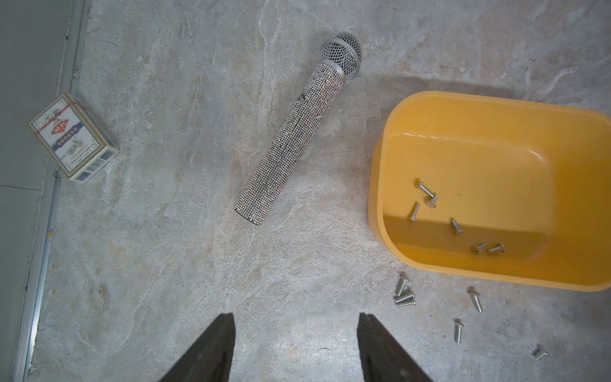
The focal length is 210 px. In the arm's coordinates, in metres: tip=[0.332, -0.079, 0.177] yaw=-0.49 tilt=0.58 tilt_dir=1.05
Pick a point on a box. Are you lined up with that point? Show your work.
Box: at (64, 126)
Spot straight below the gripper: (295, 260)
Gap right in the image ~ -0.276 m
Gap up in the image ~ 0.152 m
Image right, in the arm's axes = (cos(yaw), sin(yaw)) = (cos(-0.49), sin(-0.49)) = (0.882, -0.471)
Image up, in the arm's axes = (-sin(yaw), cos(yaw)) = (0.471, 0.882)
Move = gap right * image right + gap up * image up = -0.276 * (0.882, -0.471) + 0.152 * (0.471, 0.882) = (-0.172, 0.264) m
Target = tip + move = (0.332, -0.079) + (-0.172, 0.264) = (0.160, 0.185) m
Distance to move = sqrt((-0.172)**2 + 0.264**2) = 0.315 m
Lined up (within 0.02 m)? 0.315 >= 0.02, so no
